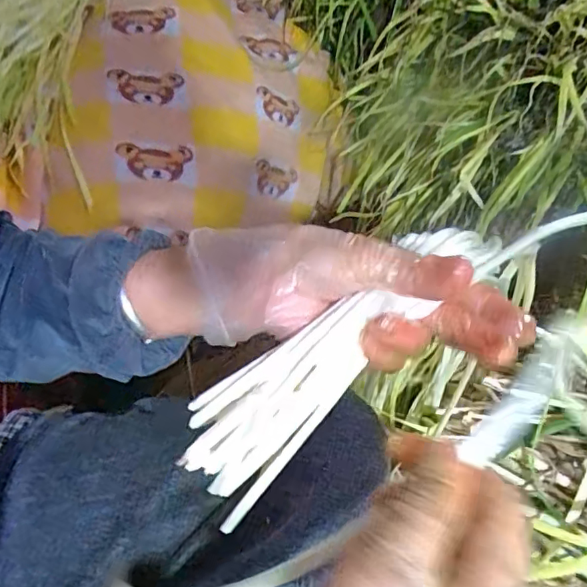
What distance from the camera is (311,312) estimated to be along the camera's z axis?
0.894ft

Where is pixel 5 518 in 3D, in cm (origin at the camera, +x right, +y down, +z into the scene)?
(-18.7, 14.7, 35.5)

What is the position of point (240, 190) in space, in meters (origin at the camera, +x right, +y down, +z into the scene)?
(-0.084, -0.166, 0.866)

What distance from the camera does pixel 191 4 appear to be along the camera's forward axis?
927mm

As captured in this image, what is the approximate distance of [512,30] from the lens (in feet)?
1.93

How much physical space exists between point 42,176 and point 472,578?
2.415ft

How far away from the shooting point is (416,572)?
155 mm

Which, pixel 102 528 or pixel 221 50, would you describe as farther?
pixel 221 50

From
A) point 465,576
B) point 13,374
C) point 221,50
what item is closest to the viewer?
point 465,576

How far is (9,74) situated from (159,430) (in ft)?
2.06

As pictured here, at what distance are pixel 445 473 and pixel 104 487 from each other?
258 millimetres

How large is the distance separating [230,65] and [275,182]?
0.636ft

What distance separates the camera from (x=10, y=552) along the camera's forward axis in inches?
13.71

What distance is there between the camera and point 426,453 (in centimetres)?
18.5

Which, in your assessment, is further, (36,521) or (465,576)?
(36,521)

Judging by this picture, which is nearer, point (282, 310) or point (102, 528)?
point (282, 310)

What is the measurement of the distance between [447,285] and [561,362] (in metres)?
0.24

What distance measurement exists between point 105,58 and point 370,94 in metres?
0.38

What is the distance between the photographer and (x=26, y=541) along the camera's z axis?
0.35 meters

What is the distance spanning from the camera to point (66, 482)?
1.186 feet

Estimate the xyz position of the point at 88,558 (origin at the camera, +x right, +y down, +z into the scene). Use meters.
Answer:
(-0.129, 0.167, 0.343)

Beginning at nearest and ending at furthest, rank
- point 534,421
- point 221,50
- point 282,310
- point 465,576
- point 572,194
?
point 465,576 → point 282,310 → point 534,421 → point 572,194 → point 221,50

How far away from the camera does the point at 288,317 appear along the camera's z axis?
0.27 meters
